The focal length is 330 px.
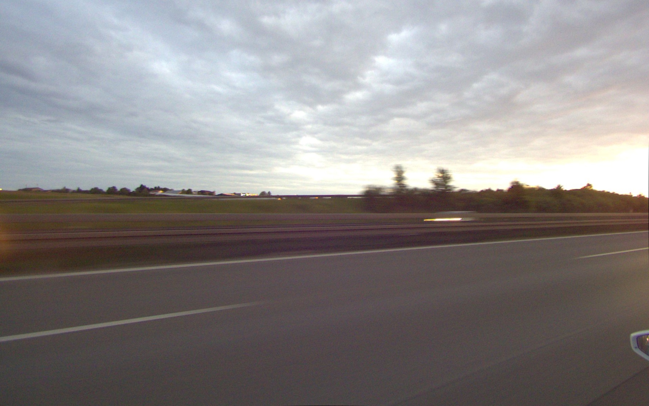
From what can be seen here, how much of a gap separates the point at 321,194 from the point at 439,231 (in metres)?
36.4

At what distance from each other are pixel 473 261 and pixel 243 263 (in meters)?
6.01

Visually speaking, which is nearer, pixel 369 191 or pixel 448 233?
pixel 448 233

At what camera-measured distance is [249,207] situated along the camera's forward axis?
39.0 m

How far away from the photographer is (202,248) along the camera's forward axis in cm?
1071

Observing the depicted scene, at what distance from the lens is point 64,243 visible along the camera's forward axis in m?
7.32

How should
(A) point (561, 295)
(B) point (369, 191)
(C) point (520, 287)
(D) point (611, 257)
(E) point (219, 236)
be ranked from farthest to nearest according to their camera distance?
(B) point (369, 191) → (D) point (611, 257) → (E) point (219, 236) → (C) point (520, 287) → (A) point (561, 295)

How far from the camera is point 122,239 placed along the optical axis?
7.95m

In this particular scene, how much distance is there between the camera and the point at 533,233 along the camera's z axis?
17167 millimetres

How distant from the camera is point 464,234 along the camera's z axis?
17251 millimetres

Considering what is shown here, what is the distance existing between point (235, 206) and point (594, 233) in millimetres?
32390

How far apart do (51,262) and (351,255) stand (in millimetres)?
7248

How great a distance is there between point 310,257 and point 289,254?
0.77 meters

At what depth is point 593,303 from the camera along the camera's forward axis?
5.24 m

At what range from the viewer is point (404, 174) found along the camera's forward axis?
178 feet

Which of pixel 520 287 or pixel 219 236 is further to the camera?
pixel 219 236

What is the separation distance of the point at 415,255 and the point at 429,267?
1.98 meters

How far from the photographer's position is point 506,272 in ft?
24.4

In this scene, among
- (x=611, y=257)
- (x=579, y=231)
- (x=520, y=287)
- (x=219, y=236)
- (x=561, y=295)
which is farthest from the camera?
(x=579, y=231)

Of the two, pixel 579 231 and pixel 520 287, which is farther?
pixel 579 231

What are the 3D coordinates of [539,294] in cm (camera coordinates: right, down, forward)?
(359, 145, 564)

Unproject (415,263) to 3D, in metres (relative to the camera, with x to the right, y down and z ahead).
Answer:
(2.27, 1.43, 8.49)

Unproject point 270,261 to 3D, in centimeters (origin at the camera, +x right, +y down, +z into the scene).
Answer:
(-145, 136, 849)
